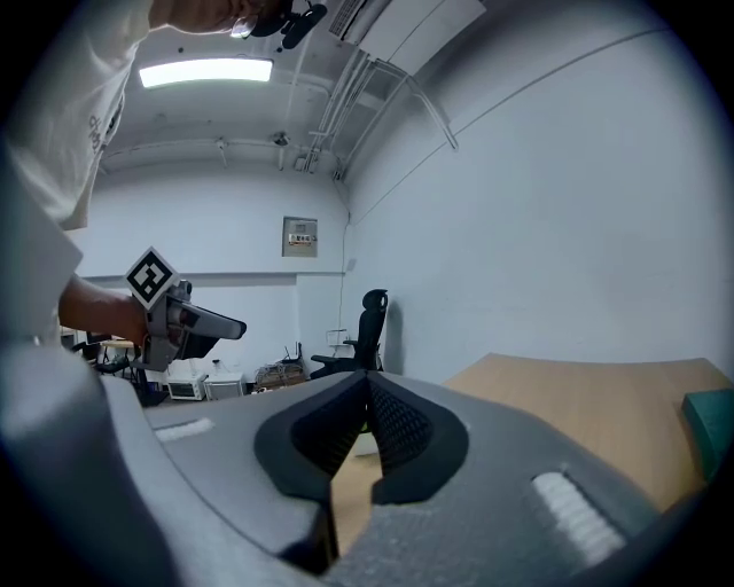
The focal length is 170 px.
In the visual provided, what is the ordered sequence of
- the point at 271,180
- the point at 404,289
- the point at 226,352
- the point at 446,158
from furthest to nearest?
the point at 271,180 > the point at 226,352 > the point at 404,289 > the point at 446,158

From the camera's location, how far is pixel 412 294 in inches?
51.82

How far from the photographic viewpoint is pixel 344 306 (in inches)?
88.37

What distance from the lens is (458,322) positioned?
0.958 m

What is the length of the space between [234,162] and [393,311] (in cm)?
274.2

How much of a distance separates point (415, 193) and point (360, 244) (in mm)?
989

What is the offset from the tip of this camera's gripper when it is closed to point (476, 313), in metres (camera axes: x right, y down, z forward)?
(0.604, 0.077, 0.746)

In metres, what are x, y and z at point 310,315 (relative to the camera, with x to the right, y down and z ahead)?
(-0.702, 0.321, 2.065)

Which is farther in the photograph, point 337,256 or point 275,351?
point 337,256

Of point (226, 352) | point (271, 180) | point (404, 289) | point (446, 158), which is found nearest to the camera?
point (446, 158)

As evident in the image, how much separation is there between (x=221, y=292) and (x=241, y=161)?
5.746ft

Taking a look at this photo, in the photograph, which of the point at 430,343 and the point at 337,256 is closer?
the point at 430,343

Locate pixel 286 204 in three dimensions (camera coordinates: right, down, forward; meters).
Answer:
(-1.037, -1.092, 1.972)

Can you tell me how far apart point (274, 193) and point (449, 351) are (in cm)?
253.0

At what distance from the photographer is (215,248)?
5.205 ft

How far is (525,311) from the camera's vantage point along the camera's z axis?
0.619 metres

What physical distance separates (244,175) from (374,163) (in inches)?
65.26

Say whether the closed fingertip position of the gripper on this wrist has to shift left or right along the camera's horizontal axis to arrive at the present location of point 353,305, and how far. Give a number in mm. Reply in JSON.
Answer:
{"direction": "left", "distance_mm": 165}

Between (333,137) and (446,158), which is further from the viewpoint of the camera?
(333,137)

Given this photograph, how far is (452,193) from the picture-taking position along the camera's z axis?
935 millimetres

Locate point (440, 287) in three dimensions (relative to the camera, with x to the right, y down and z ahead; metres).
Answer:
(0.478, -0.017, 1.073)

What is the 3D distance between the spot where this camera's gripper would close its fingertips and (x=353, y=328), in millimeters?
2091

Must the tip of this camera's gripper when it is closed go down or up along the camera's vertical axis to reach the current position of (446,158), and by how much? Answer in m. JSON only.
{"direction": "up", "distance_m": 0.922}

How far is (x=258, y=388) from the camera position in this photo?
153.1 centimetres

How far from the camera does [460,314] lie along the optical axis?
0.946 m

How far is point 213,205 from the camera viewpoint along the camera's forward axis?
1.563 metres

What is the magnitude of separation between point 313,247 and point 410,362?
172.3cm
